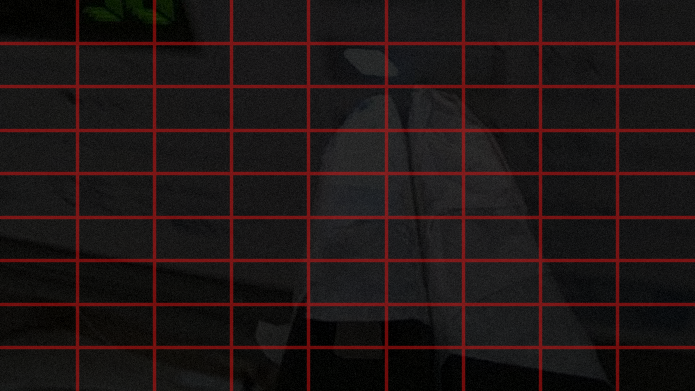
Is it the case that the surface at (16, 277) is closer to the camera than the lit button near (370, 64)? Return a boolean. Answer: False
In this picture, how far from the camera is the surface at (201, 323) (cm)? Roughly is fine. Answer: Approx. 20cm
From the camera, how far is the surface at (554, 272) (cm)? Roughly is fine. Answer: Approx. 15cm
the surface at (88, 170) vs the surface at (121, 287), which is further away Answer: The surface at (121, 287)
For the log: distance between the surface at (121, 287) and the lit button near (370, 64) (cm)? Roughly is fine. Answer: Approx. 11cm
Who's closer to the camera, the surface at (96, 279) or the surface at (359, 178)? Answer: The surface at (359, 178)
